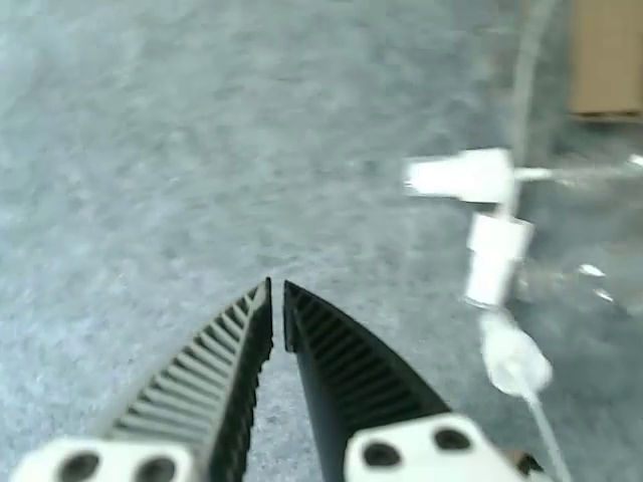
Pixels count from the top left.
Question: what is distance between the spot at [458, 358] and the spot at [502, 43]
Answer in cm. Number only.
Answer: 15

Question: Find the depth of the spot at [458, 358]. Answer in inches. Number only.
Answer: 9

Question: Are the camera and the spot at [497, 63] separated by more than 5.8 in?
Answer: yes

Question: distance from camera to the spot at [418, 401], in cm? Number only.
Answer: 9

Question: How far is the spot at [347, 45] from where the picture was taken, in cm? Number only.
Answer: 19

